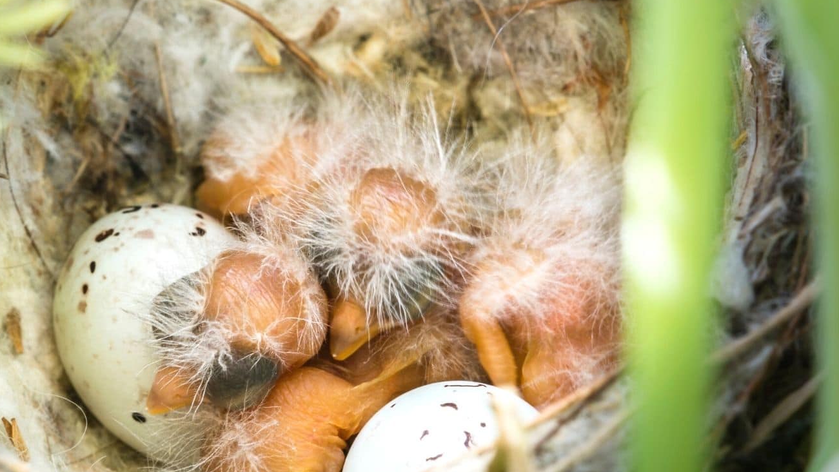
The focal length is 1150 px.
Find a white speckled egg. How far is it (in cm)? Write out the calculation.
Location: (122, 308)
Opposite edges: (104, 424), (150, 204)
Span in pixels = sqrt((150 - 104)^2 + (424 - 204)^2) = 225 px
Actual span: about 1.5 cm
Depth = focal length * actual span / span in pixels = 1150 * 1.5 / 225 = 7.7 cm
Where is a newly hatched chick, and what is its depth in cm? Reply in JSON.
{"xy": [327, 415], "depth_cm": 7.4}
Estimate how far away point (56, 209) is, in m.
0.083
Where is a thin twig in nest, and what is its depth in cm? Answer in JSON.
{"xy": [243, 8], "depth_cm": 9.0}
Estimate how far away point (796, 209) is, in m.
0.059
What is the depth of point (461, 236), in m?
0.080
